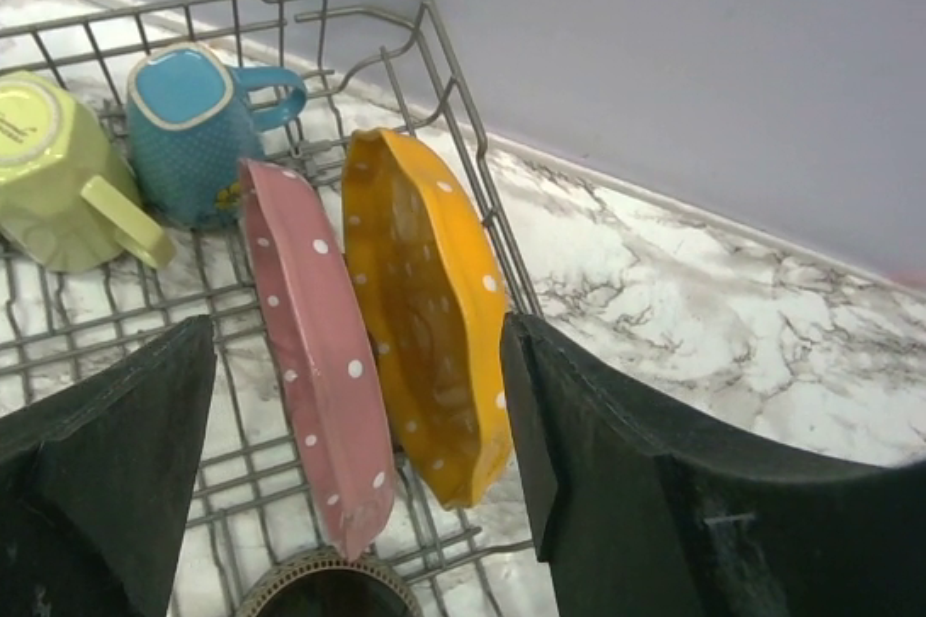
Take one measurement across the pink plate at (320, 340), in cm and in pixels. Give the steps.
Actual size: about 16.1 cm
Opposite edges: (275, 165), (370, 541)
Apparent size = sqrt((370 - 275)^2 + (541 - 165)^2) = 388 px
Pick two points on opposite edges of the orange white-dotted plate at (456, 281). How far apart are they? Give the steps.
Actual size: about 16.2 cm
Opposite edges: (386, 129), (483, 490)
Apparent size = sqrt((483 - 386)^2 + (490 - 129)^2) = 374 px
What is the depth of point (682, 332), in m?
0.48
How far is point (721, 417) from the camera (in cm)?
45.9
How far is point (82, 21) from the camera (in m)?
0.38
